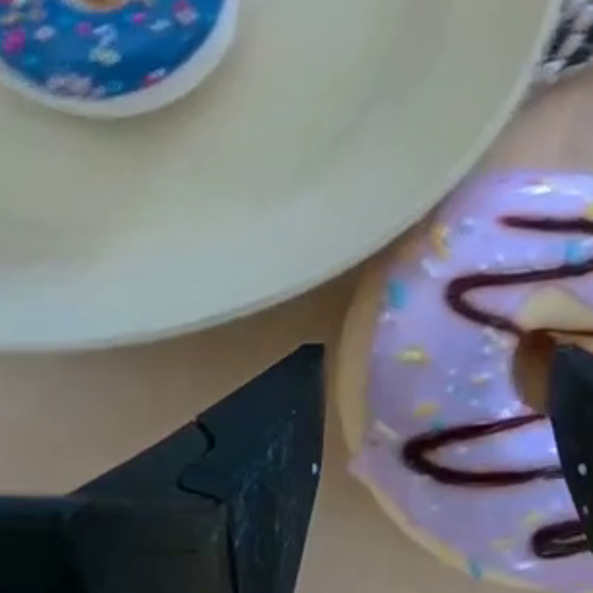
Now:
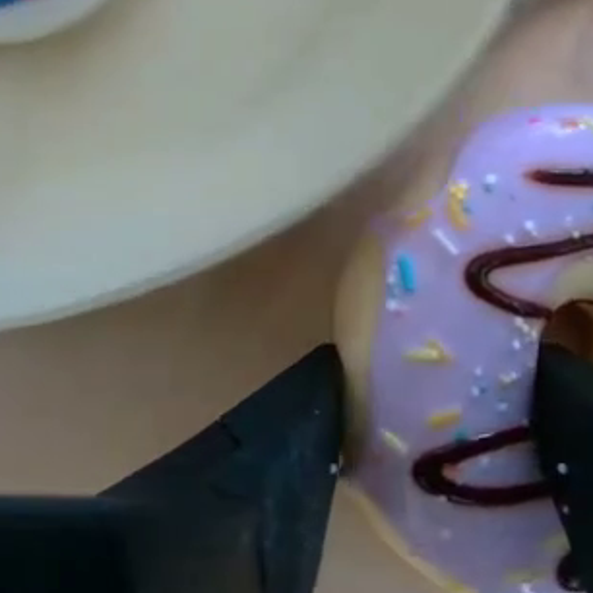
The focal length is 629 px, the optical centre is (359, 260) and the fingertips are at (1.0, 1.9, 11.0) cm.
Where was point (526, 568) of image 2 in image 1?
[507, 539]
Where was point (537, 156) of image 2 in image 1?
[508, 206]
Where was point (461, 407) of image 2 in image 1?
[438, 401]
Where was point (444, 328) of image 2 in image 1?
[426, 335]
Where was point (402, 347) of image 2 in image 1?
[393, 350]
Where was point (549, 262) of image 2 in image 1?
[516, 288]
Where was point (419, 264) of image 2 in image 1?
[408, 286]
